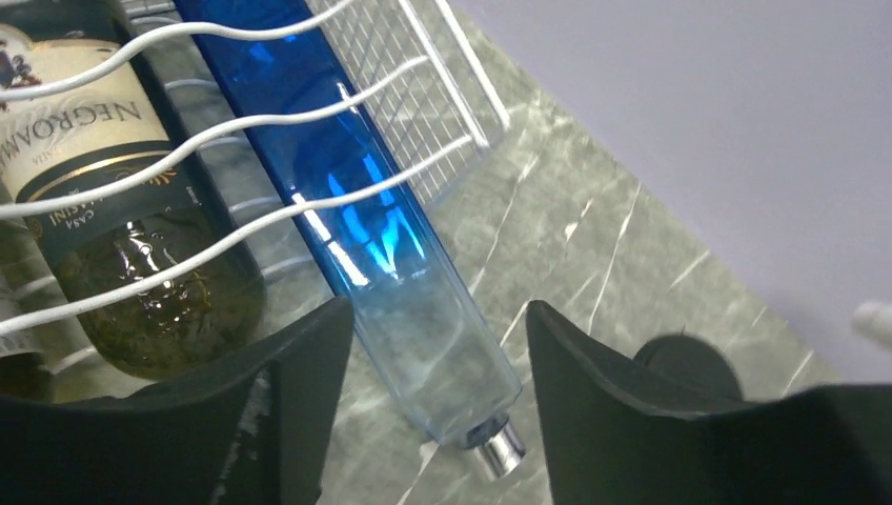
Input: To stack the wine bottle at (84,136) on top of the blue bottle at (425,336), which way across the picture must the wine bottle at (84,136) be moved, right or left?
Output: right
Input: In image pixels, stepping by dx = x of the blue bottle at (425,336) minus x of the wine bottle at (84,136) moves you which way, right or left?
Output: right
